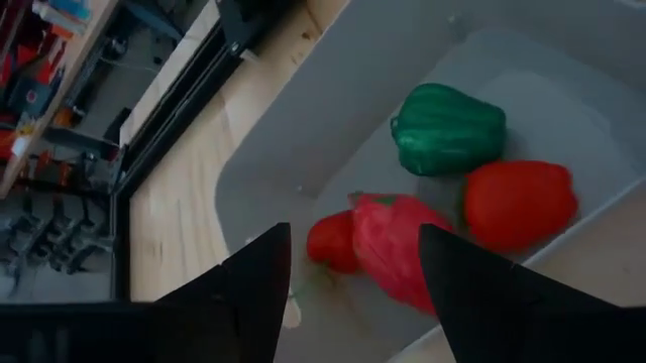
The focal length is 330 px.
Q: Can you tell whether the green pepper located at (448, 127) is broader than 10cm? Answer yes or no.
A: No
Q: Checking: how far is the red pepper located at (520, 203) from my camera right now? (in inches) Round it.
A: 5in
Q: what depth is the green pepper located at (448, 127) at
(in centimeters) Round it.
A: 16cm
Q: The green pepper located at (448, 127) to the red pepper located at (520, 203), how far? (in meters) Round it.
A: 0.05m
